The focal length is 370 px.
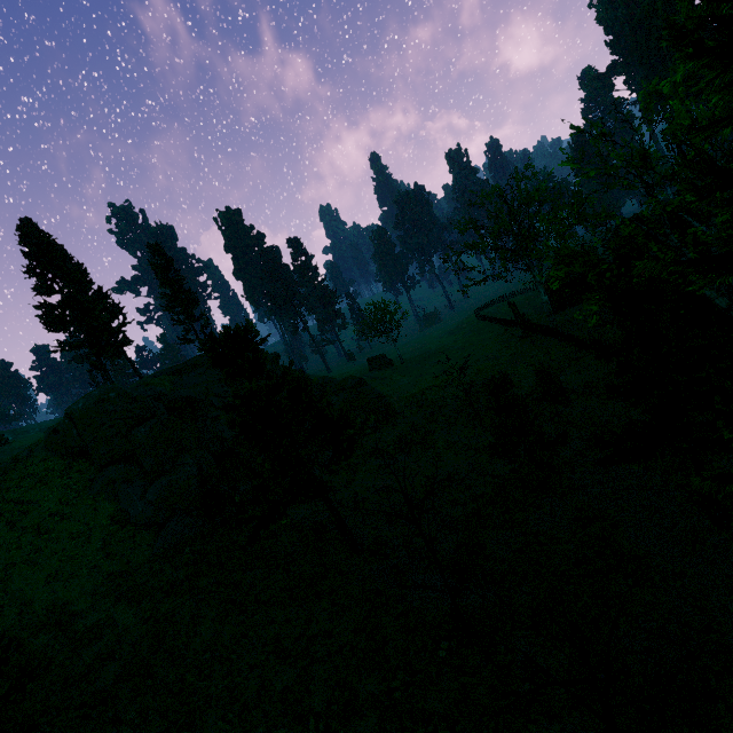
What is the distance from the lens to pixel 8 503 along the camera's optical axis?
73.2 ft

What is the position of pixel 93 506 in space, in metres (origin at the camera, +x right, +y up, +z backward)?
(-16.64, -8.55, -22.33)

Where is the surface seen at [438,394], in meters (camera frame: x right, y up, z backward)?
(6.98, -2.74, -35.75)

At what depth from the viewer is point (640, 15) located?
65.2 metres

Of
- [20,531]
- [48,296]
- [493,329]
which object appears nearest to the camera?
[20,531]

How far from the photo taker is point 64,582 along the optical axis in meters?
19.8

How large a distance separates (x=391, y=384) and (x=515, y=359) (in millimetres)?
15153

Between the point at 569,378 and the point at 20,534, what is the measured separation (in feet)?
122

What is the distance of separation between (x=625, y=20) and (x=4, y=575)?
123914mm

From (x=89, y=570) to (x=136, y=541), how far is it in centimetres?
243

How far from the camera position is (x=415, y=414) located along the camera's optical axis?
32.8 m

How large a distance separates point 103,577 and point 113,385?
37.7 feet

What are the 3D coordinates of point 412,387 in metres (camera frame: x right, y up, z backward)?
(5.29, -2.42, -41.81)

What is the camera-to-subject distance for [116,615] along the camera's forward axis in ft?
53.6

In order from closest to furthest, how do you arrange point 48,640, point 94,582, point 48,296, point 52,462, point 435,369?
1. point 48,640
2. point 94,582
3. point 52,462
4. point 48,296
5. point 435,369

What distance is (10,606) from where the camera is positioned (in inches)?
739

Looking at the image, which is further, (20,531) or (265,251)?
(265,251)

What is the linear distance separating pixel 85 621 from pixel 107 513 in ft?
23.4

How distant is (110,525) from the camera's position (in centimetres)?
2180

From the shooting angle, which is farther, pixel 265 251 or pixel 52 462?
pixel 265 251

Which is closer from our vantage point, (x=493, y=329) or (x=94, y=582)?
(x=94, y=582)

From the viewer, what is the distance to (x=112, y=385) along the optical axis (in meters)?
24.4

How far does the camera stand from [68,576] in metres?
20.0
